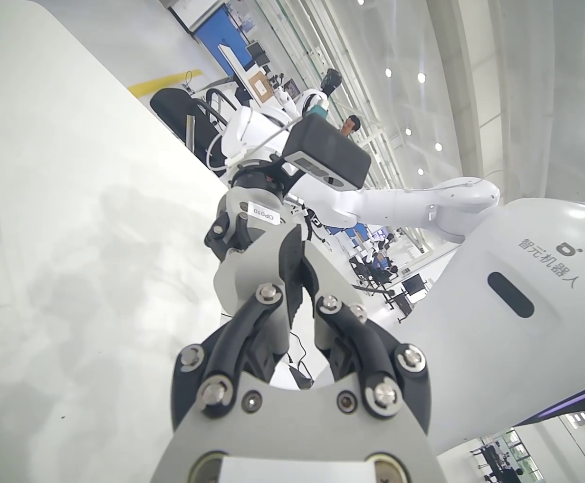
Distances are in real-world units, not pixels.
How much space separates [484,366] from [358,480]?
362 millimetres

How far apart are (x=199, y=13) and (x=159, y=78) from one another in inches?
108.48

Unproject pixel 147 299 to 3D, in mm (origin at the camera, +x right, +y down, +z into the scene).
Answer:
(-191, 76, 297)

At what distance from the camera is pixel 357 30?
171.54 inches

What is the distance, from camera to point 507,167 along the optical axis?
469.3 cm

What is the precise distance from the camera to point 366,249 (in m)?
5.55

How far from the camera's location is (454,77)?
4.07 meters

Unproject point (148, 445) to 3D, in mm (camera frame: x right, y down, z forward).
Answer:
(-141, 198, 210)

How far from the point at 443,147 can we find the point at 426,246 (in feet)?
7.87

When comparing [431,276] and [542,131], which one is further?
[431,276]

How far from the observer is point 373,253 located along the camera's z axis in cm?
552.0

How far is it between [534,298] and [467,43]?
5389 millimetres

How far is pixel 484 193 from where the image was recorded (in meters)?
0.40

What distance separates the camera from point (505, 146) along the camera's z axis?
4.48 meters

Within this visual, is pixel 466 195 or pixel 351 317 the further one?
pixel 466 195

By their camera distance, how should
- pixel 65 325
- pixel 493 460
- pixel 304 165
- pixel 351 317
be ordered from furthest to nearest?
pixel 493 460 → pixel 65 325 → pixel 304 165 → pixel 351 317

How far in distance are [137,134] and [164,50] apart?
3.55 m

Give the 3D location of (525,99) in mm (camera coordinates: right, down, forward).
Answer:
(4099, -2514, 3490)

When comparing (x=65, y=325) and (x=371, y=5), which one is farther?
(x=371, y=5)

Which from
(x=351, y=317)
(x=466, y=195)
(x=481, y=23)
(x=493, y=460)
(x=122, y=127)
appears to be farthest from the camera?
(x=493, y=460)

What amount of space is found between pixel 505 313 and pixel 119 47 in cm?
315.5

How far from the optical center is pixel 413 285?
16.832 ft

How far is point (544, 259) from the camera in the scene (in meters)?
0.24
